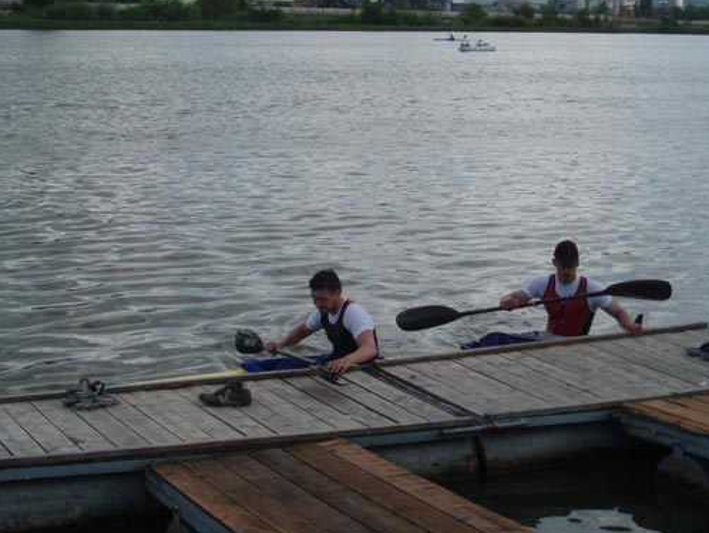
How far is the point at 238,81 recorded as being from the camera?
61.0 metres

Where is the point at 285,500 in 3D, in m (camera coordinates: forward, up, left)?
(7.94, -1.50, 0.44)

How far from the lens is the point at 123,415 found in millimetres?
9155

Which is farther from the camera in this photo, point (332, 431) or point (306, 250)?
point (306, 250)

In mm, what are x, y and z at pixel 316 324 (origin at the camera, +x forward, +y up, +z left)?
(10753, -500, 327)

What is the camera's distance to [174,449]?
845 centimetres

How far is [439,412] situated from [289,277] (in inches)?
313

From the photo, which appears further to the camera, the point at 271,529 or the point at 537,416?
the point at 537,416

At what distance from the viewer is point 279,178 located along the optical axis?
26.7m

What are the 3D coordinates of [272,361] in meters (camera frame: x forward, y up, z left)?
(10.92, -0.83, 0.72)

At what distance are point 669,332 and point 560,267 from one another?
52.4 inches

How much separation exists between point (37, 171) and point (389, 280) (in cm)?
1287

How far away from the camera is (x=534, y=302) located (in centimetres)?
1151

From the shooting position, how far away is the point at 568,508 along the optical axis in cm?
946

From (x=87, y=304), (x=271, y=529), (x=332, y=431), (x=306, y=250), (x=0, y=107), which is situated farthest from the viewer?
(x=0, y=107)

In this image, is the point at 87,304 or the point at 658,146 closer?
the point at 87,304

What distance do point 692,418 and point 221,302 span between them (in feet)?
25.0

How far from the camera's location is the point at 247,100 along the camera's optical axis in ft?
163

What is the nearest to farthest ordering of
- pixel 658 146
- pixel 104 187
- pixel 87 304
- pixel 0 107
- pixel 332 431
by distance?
pixel 332 431
pixel 87 304
pixel 104 187
pixel 658 146
pixel 0 107

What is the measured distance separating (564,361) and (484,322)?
436 cm

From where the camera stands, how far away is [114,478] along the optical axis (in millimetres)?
8442

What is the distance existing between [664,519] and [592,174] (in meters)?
20.3

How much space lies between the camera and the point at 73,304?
15.5 meters
